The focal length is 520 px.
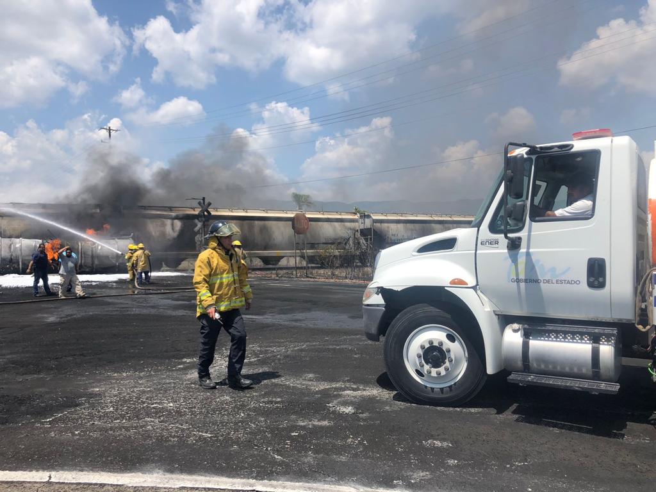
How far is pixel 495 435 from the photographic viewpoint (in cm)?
429

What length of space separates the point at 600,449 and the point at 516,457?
28.0 inches

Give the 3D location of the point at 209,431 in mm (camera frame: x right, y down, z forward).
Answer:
(-1004, 1576, 4398)

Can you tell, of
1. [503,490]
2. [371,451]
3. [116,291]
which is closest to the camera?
[503,490]

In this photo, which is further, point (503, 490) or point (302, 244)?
point (302, 244)

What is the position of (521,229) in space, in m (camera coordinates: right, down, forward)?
(1.75, -0.15, 4.69)

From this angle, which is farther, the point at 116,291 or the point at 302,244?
the point at 302,244

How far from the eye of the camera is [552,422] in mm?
4609

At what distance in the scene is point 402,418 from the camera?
471 cm

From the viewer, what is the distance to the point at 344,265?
30.6 meters

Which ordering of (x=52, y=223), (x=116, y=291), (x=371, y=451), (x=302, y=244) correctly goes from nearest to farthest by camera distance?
(x=371, y=451), (x=116, y=291), (x=52, y=223), (x=302, y=244)

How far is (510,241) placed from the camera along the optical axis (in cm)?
471

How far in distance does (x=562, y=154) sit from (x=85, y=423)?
16.1 ft

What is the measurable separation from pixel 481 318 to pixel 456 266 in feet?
1.83

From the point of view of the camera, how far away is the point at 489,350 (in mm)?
4691

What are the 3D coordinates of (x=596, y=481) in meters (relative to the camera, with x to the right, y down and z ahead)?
(1.79, 1.57, 3.46)

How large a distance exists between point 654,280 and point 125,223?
1220 inches

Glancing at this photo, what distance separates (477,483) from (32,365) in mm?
6221

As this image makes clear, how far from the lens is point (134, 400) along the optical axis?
534 cm

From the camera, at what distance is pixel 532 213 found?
4.69m

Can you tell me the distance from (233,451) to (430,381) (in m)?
2.04

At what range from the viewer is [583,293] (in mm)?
4391

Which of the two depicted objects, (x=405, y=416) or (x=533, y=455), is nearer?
(x=533, y=455)
